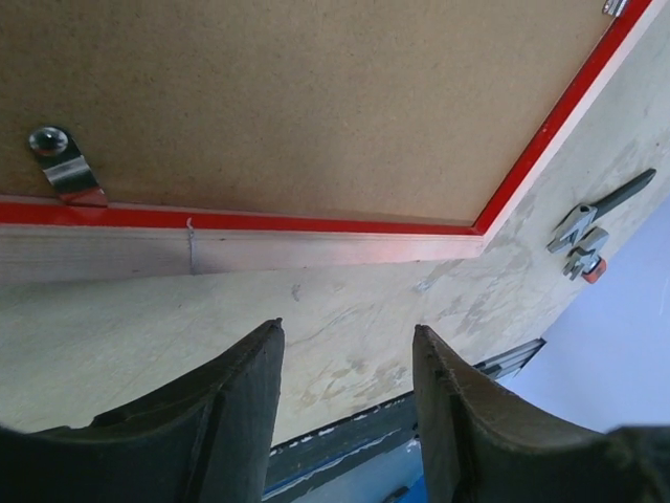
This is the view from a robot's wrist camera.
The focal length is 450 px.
Compute the depth of the surface at (x=305, y=444) in camera coordinates. Give it in cm. Digits only. Answer: 34.9
what is distance of the surface at (x=497, y=285) to the camera
Give it in cm. Digits only. Answer: 38.0
Give me the direct distance from the surface at (x=551, y=264) to the surface at (x=148, y=124). Give it in cm. Digits only. Answer: 44.0
What distance is the surface at (x=297, y=243) from the camera at? Give it in cm. Digits only. Answer: 14.3
Figure out whether the surface at (x=537, y=264) or the surface at (x=148, y=124) is nearer the camera. Answer: surface at (x=148, y=124)
please estimate depth for the surface at (x=551, y=264)
Give it in cm. Digits only. Answer: 45.0
